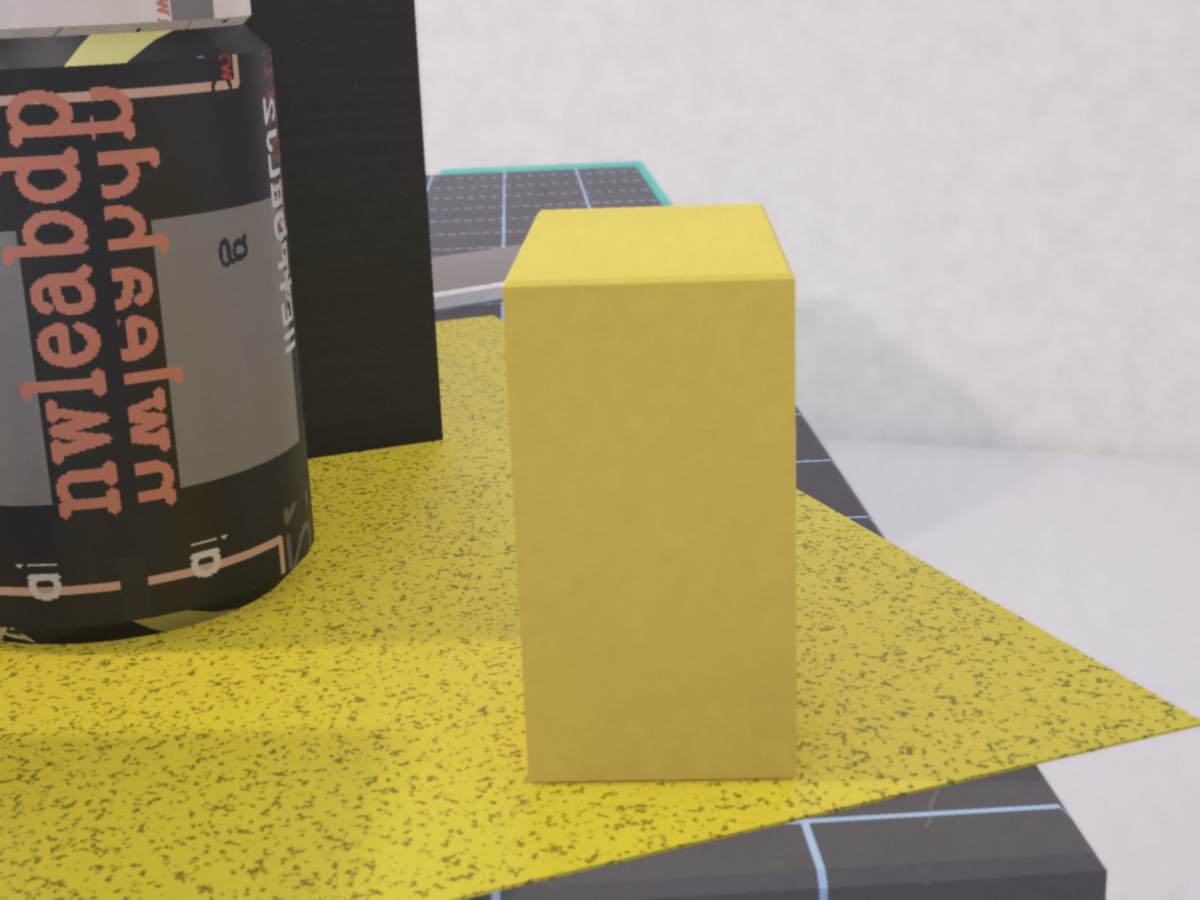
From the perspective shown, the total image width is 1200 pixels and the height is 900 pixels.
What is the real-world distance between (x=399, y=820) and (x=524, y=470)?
59mm

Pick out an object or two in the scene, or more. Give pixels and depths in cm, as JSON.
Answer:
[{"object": "box", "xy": [655, 493], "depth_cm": 25.8}]

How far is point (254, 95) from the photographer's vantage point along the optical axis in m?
0.335

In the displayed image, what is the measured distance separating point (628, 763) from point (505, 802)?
2.1 centimetres

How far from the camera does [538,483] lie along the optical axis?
0.258m

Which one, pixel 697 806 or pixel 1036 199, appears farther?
pixel 1036 199

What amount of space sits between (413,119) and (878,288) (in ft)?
10.614

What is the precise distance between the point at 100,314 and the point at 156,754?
8.6 centimetres

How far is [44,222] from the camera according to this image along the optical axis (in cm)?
30.9

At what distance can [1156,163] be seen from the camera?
3.351 m

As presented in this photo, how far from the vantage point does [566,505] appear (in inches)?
10.18

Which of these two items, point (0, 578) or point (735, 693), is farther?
point (0, 578)

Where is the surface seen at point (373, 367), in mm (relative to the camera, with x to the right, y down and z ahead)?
(-63, -23, 464)

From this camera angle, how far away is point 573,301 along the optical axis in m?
0.250

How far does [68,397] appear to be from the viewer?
1.046 feet

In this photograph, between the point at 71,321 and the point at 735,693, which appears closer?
the point at 735,693

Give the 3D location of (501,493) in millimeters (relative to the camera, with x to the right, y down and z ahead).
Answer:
(-25, 11, 426)

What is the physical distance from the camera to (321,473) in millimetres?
449
